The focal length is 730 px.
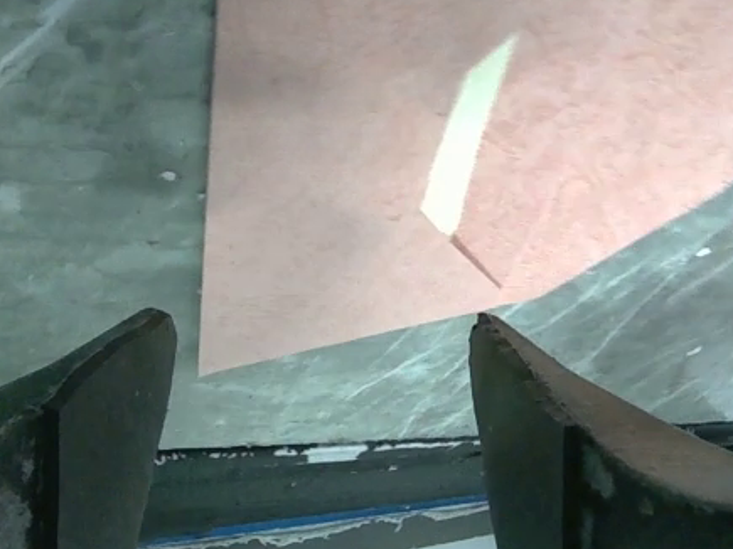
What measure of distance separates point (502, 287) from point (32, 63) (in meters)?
0.172

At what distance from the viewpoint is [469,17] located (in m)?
0.162

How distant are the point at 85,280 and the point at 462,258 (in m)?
0.114

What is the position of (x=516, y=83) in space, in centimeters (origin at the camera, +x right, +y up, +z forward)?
(3.8, 4.9, 18.4)

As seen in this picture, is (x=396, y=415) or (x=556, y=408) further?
(x=396, y=415)

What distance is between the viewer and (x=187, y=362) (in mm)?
224

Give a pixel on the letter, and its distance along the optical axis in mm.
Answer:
(470, 133), 192 mm

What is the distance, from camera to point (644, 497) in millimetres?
64

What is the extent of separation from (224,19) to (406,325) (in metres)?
0.139

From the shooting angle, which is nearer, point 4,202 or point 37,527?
point 37,527

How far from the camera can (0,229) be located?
0.158 m

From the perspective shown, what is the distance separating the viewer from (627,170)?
233 mm

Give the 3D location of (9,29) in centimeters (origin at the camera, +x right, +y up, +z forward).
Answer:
(-6.4, 4.4, 12.6)

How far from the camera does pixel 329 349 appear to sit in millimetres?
250

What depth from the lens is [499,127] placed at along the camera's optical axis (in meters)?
0.194

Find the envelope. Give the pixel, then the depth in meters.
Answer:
(614, 15), 0.180 meters

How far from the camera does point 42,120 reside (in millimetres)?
142

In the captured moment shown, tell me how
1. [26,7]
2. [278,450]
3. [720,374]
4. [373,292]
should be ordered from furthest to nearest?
1. [720,374]
2. [278,450]
3. [373,292]
4. [26,7]

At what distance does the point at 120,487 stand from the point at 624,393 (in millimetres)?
336
